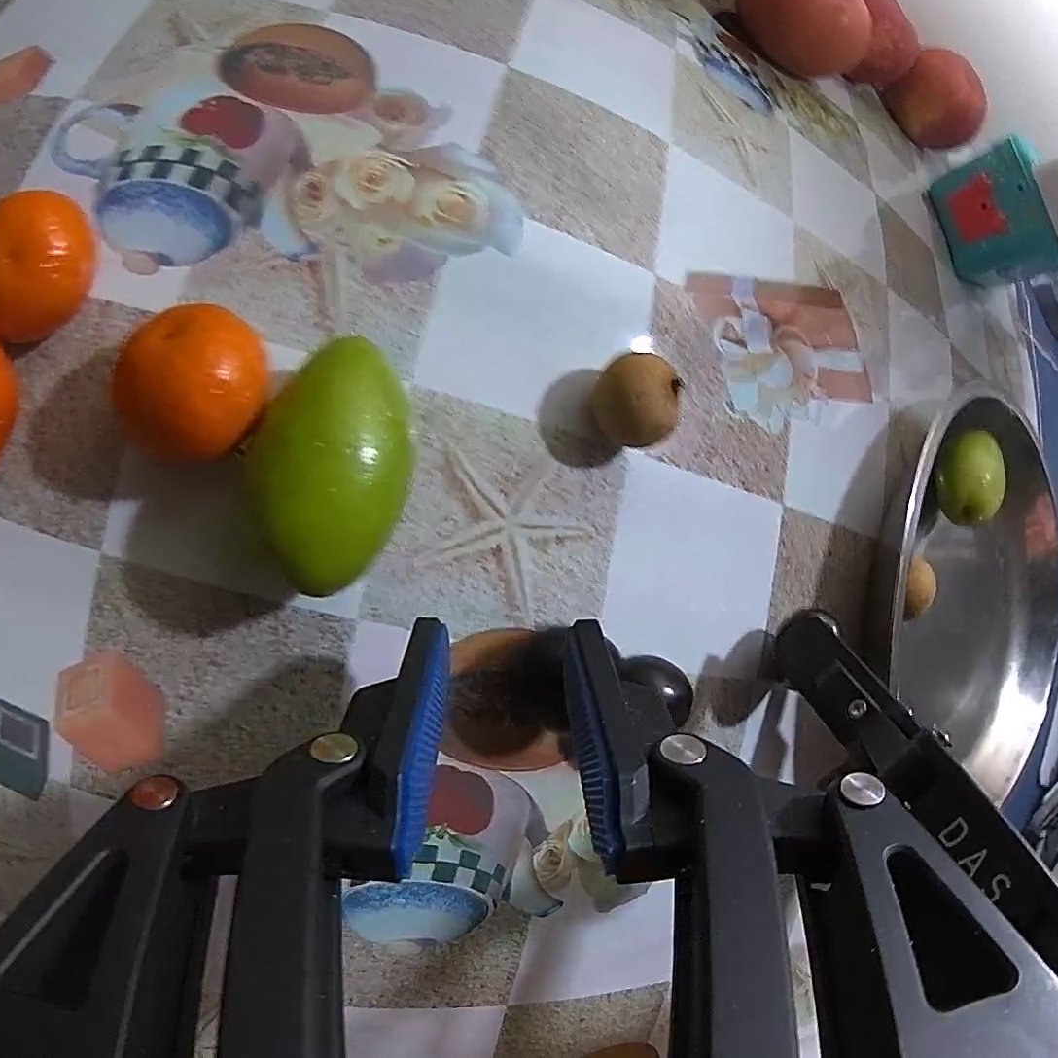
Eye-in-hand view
For a robot that picked up the small brown fruit located at (639, 412), which way would it carry it to reach the green mango, left or right in the frame? left
Does the small brown fruit located at (639, 412) measure under 50 mm across? Yes or no? yes
